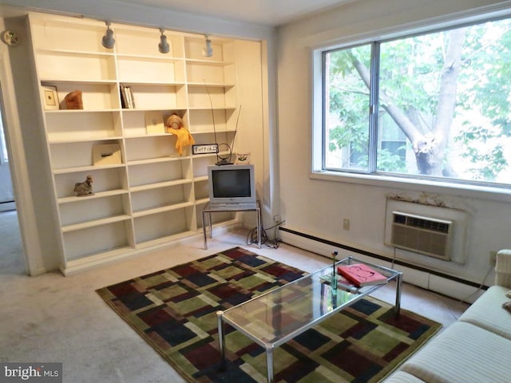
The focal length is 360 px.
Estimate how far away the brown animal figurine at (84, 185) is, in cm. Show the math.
Opposite edges: (88, 175), (88, 195)
Real size ≈ 19.4 cm
Size in pixels = 195 − 175 = 20 px
Depth = focal length × real size ÷ size in pixels = 360 × 19.4 ÷ 20 = 349.2 cm
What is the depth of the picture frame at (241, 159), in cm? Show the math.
Opposite edges: (235, 158), (249, 158)
Real size ≈ 16.4 cm
Size in pixels = 249 − 235 = 14 px
Depth = focal length × real size ÷ size in pixels = 360 × 16.4 ÷ 14 = 421.7 cm
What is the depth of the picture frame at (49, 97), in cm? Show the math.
Opposite edges: (48, 85), (52, 109)
Real size ≈ 22.1 cm
Size in pixels = √((52 − 48)² + (109 − 85)²) = 24 px
Depth = focal length × real size ÷ size in pixels = 360 × 22.1 ÷ 24 = 331.5 cm
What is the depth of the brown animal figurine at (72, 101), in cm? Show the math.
Opposite edges: (76, 90), (75, 109)
Real size ≈ 18.0 cm
Size in pixels = √((76 − 75)² + (109 − 90)²) = 19 px
Depth = focal length × real size ÷ size in pixels = 360 × 18.0 ÷ 19 = 341.1 cm
